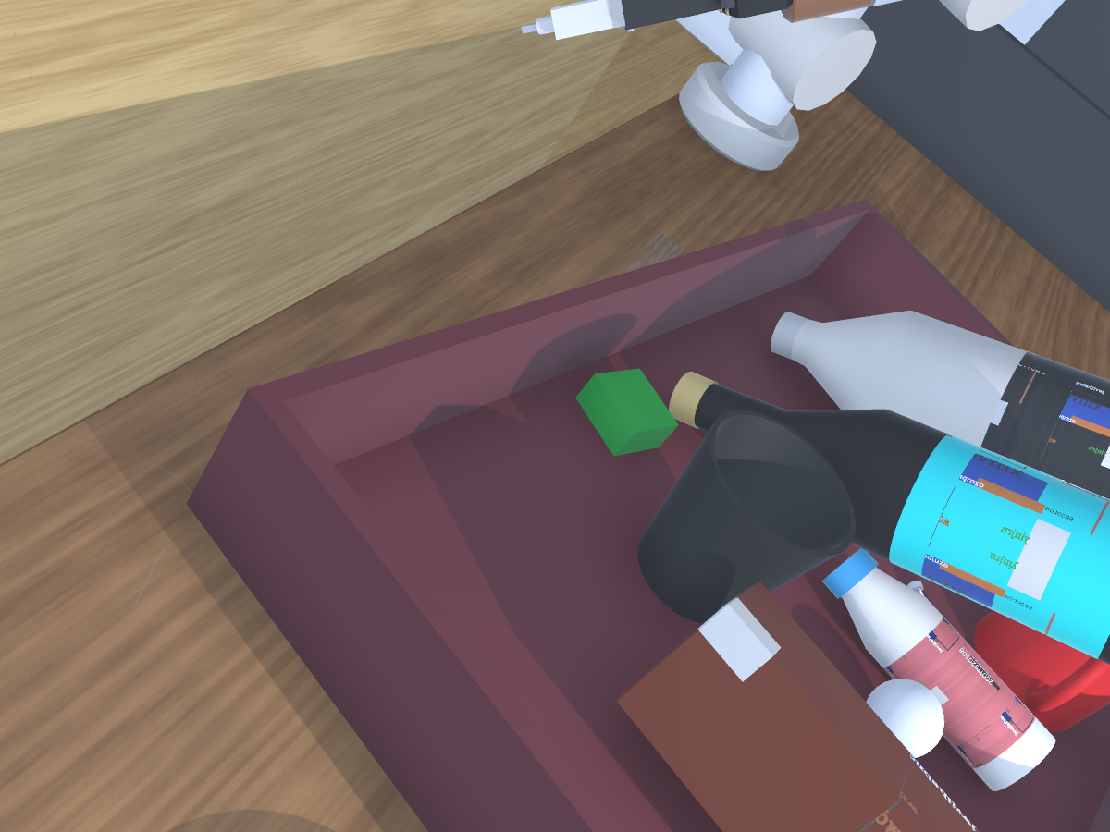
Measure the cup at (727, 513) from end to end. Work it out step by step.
Real size ≈ 10.9 cm
Edges: (639, 564), (824, 459)
Apparent size = √((824 − 639)² + (564 − 459)²) = 213 px
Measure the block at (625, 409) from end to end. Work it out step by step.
Real size ≈ 5.2 cm
Edges: (601, 373), (651, 448)
Apparent size = √((651 − 601)² + (448 − 373)²) = 90 px
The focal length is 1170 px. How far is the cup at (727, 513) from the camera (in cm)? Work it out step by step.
Distance from the camera = focal length × real size / apparent size = 1170 × 10.9 / 213 = 59.9 cm
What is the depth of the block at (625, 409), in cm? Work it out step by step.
Distance from the camera = focal length × real size / apparent size = 1170 × 5.2 / 90 = 67.6 cm
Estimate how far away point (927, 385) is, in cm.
72.7
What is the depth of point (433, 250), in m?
0.691
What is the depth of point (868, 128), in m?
1.245
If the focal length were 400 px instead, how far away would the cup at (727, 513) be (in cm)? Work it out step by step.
Distance from the camera = focal length × real size / apparent size = 400 × 10.9 / 213 = 20.5 cm
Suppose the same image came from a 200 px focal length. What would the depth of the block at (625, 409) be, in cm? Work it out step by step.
Distance from the camera = focal length × real size / apparent size = 200 × 5.2 / 90 = 11.6 cm
